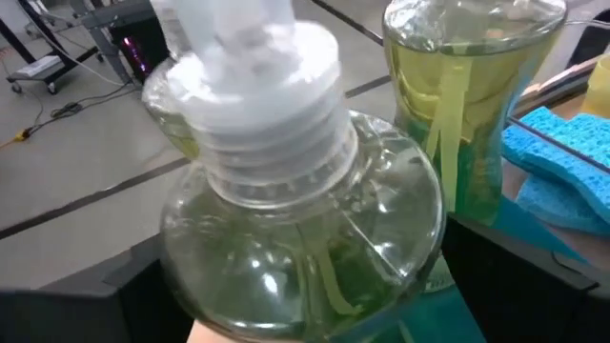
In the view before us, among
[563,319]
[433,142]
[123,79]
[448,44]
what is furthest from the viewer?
[123,79]

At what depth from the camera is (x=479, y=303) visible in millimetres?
85

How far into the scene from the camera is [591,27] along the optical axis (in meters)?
0.416

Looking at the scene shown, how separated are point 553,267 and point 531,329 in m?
0.015

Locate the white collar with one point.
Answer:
[268,125]

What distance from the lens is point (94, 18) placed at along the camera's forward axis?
2387 millimetres

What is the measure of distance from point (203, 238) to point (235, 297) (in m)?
0.017

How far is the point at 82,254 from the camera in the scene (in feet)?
4.899

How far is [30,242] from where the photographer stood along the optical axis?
1.607 metres

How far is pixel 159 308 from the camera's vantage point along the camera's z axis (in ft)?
0.230

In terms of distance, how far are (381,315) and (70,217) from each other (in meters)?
2.096

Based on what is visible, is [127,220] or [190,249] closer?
[190,249]

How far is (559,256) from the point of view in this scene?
0.072 m

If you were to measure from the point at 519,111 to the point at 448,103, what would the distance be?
0.277 metres

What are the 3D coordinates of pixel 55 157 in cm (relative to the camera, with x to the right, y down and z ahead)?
(-174.0, -11.2, 211.4)

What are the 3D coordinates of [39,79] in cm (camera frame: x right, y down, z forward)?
(-249.6, -88.1, 284.9)

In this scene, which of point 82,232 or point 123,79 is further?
point 123,79

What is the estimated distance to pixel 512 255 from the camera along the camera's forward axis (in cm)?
7.3
